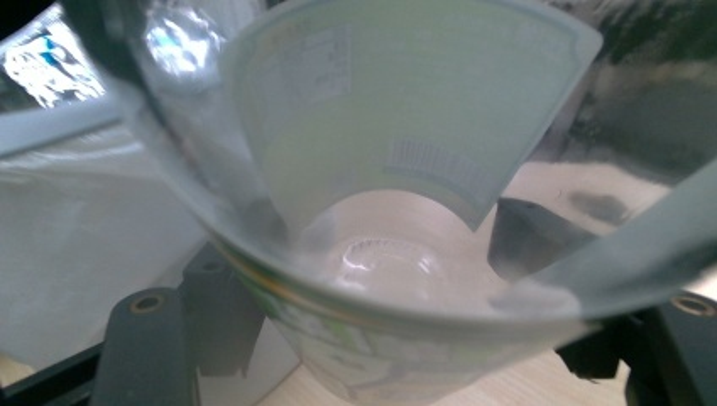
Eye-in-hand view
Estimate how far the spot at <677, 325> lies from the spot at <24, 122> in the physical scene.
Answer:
20.6cm
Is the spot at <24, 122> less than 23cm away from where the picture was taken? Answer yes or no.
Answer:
yes
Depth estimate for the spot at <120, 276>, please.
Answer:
18.0cm
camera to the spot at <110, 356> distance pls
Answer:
5.3cm
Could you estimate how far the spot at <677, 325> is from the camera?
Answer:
6.1cm
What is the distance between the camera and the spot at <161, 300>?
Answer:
6.6cm
